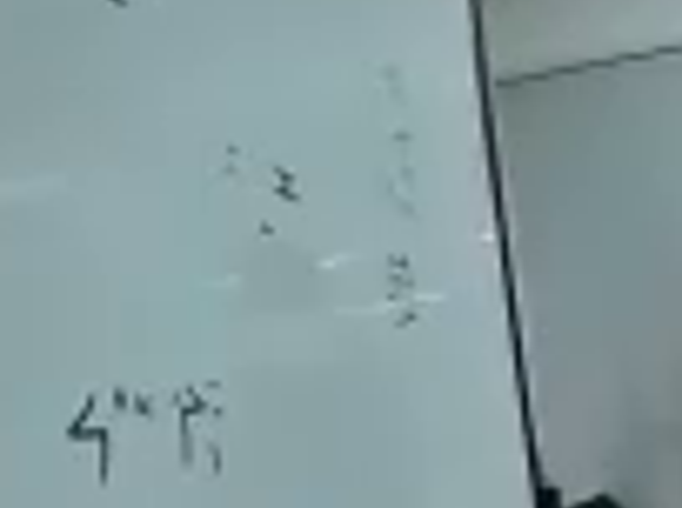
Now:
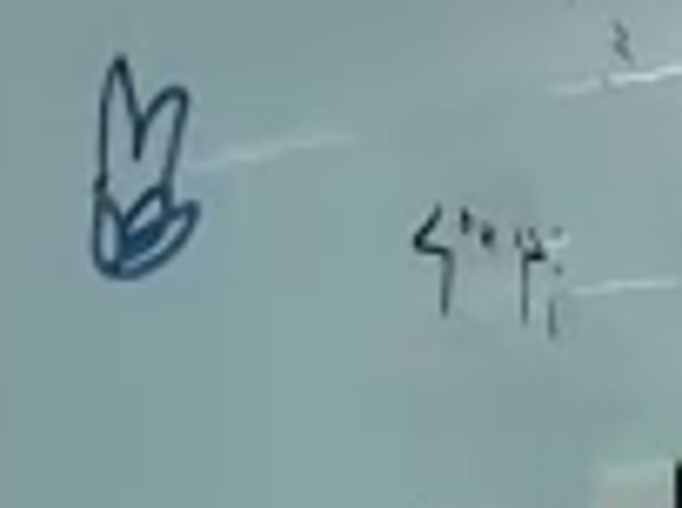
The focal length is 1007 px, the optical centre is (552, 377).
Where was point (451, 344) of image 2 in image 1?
[112, 505]
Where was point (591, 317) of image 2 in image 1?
[255, 446]
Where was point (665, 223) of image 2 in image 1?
[342, 335]
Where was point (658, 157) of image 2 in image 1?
[332, 276]
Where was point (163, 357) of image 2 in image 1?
out of view
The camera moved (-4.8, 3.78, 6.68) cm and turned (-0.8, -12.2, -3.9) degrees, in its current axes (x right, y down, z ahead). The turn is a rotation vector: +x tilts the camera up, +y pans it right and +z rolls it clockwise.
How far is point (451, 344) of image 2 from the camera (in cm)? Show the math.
In image 1: (112, 505)
Lens distortion: too large to triangulate
Depth by eye ≈ 25.6 cm
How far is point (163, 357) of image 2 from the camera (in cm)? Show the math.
In image 1: out of view, so can't triangulate
Depth by eye ≈ 16.4 cm
